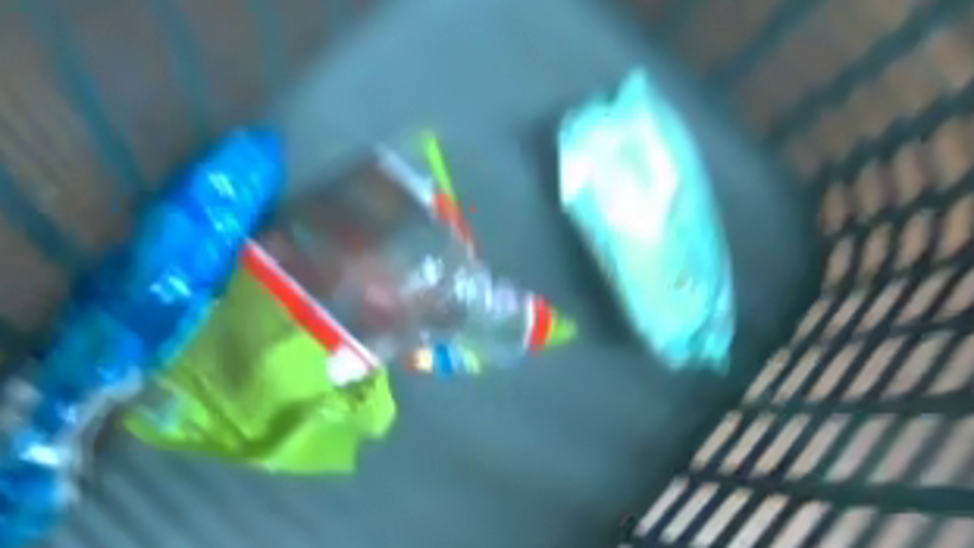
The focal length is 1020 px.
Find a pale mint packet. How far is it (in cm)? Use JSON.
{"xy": [640, 201], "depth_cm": 42.2}
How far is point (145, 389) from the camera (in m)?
0.382
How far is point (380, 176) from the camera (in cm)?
42.2
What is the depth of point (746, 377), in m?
0.435
